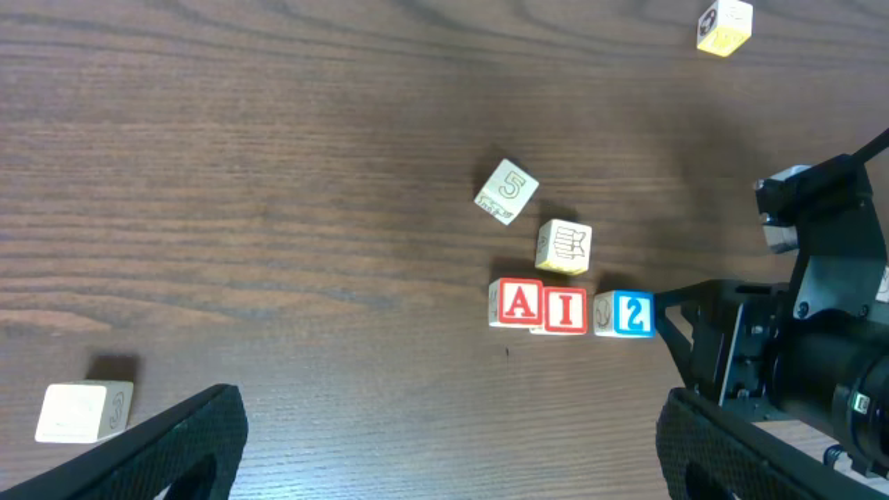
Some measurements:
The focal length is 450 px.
In the wrist camera image, what side-to-side and up-down translation aligns the tool tip with the block located at x=85, y=414? Left 0.198 meters, then down 0.116 meters.
Tell me the along-axis distance from the gripper's tips to the block located at x=85, y=414. 0.109 meters.
